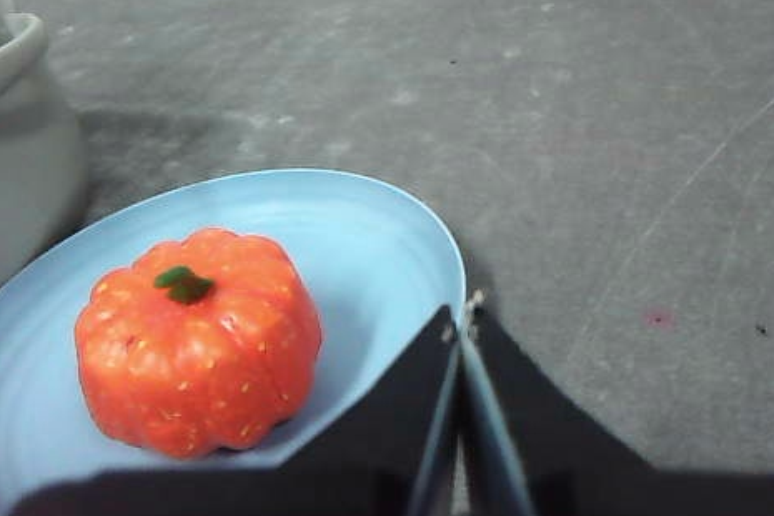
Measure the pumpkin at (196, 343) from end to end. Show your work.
Real size ≈ 7.9 cm
Edge pixels: (162, 242), (233, 448)
Apparent size = √((233 - 162)² + (448 - 242)²) = 218 px
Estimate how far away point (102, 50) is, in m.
0.604
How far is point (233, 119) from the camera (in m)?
0.478
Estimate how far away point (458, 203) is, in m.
0.373
